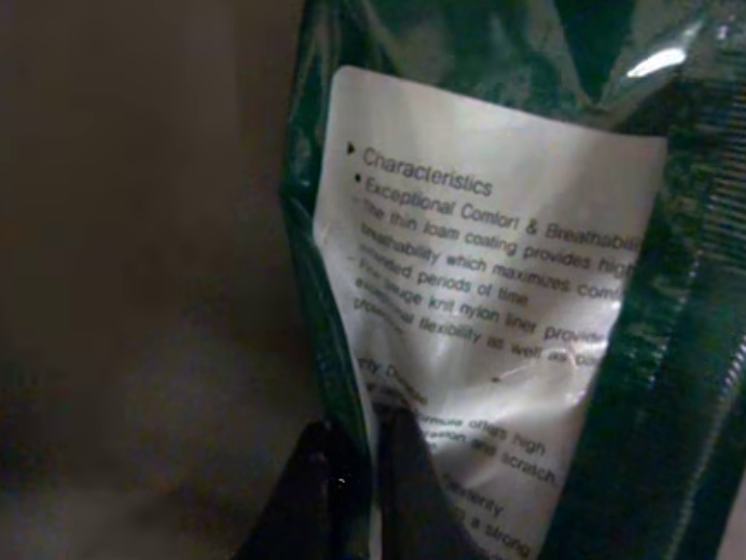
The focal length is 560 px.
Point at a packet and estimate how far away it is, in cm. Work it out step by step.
Position in the image: (491, 56)
Edges: (286, 215), (633, 268)
Size in the image = sqrt((633 - 286)^2 + (268 - 215)^2) = 351 px
True size ≈ 6.4 cm
Depth = focal length * true size / size in the image = 560 * 6.4 / 351 = 10.2 cm
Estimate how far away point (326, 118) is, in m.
0.099
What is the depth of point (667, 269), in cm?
10.0
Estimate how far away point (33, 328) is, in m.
0.097
